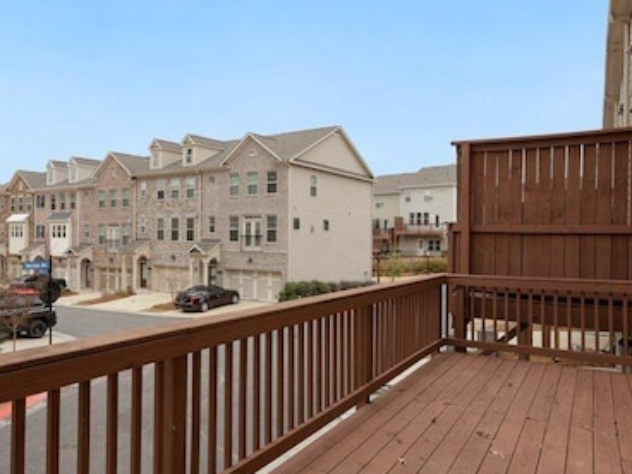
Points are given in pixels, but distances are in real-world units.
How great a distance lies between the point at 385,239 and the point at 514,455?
35.6m

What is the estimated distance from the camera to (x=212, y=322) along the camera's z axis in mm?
2182

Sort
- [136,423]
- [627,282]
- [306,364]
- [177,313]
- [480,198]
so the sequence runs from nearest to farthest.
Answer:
[136,423], [306,364], [627,282], [480,198], [177,313]

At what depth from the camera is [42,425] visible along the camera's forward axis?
777 cm

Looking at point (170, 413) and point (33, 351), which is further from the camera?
point (170, 413)

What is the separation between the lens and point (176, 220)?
84.8ft

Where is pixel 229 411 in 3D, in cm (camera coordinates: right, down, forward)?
(-41, 82, 242)

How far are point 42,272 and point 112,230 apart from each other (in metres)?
4.56

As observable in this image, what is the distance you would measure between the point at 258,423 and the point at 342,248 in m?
23.4

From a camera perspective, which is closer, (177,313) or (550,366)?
(550,366)

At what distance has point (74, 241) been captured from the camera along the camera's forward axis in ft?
98.2

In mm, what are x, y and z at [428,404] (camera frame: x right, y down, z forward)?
(805, 1214, 3821)

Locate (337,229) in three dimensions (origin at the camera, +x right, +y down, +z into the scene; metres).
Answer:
(0.98, -0.37, 25.33)

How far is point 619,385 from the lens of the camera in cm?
443

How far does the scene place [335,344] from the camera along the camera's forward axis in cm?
330

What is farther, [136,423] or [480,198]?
[480,198]

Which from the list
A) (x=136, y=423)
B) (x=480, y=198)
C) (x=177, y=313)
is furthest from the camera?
(x=177, y=313)

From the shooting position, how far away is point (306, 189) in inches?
908

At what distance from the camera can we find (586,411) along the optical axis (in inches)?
149

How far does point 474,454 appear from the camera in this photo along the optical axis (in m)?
2.96

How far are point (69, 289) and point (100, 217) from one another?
458 centimetres

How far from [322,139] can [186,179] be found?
7.11 metres

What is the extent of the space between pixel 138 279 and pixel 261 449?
2615 cm
